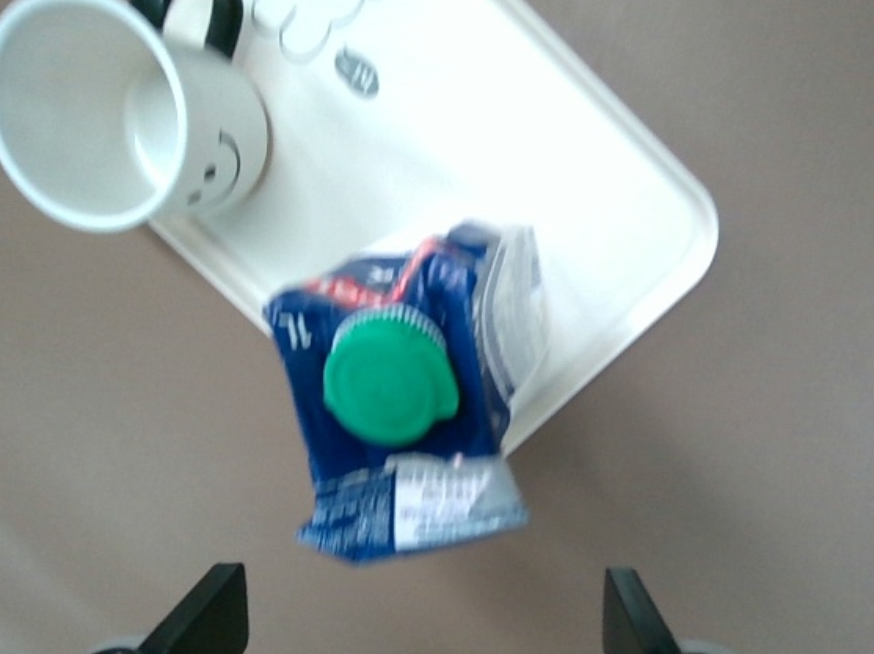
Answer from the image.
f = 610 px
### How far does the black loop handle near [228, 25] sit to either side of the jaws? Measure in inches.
left by 4.3

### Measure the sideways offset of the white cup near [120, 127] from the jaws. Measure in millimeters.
left by 178

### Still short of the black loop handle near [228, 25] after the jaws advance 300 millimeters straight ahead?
No.

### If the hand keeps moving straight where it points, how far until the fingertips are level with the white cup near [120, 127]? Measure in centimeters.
18.5

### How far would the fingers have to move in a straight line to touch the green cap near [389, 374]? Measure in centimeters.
5.8

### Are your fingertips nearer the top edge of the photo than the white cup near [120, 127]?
No.

